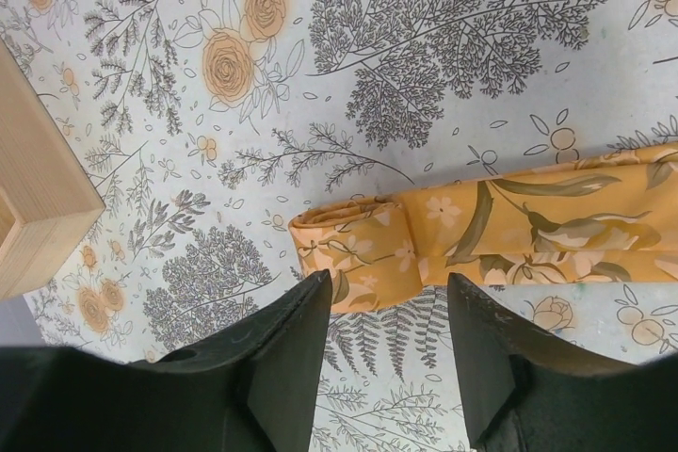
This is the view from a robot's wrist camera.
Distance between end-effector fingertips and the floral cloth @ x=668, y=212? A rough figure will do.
About 11cm.
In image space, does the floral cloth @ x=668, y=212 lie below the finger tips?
No.
